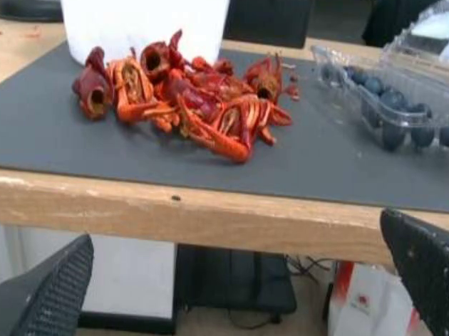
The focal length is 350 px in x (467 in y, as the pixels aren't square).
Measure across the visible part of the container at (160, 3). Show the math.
Real span ~ 19.0 cm
Opposite edges: (62, 5), (229, 2)
Span in pixels = sqrt((229 - 62)**2 + (5 - 2)**2) = 167 px
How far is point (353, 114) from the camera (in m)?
0.38
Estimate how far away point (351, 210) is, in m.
0.23
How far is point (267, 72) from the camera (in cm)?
34.7
